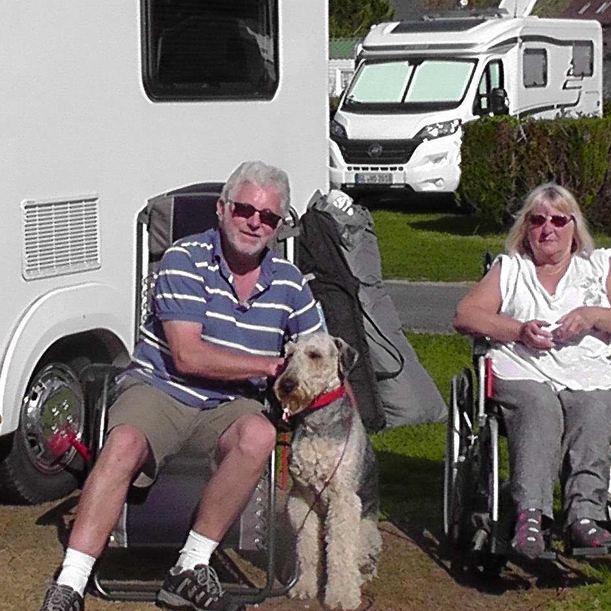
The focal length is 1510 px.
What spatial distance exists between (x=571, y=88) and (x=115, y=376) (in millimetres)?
16376

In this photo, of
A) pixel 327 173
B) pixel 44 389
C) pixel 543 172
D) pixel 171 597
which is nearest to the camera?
pixel 171 597

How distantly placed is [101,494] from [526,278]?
1.66 meters

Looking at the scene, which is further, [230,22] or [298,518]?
[230,22]

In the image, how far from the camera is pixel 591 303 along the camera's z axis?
17.0 feet

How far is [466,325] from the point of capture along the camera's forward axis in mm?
5143

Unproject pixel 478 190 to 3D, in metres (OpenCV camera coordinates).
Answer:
(1.73, -1.15, 15.09)

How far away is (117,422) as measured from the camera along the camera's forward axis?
4765 mm

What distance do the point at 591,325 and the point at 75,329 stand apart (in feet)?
6.46

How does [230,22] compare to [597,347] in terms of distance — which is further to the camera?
[230,22]

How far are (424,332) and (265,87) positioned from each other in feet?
10.7

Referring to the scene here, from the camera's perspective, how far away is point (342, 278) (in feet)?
20.1

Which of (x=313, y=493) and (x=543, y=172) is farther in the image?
(x=543, y=172)

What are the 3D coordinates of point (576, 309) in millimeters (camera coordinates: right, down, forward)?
(924, 12, 5102)

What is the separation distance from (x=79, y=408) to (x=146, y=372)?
3.34ft

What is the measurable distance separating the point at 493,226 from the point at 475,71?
302 cm

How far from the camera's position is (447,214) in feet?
58.4

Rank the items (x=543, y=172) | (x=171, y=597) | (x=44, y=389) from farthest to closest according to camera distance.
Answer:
(x=543, y=172) → (x=44, y=389) → (x=171, y=597)

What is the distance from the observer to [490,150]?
14725 millimetres

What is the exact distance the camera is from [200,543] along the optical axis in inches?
184

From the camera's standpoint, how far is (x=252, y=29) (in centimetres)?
672

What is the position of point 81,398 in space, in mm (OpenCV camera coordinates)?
(-876, 364, 5943)

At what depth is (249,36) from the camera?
670cm
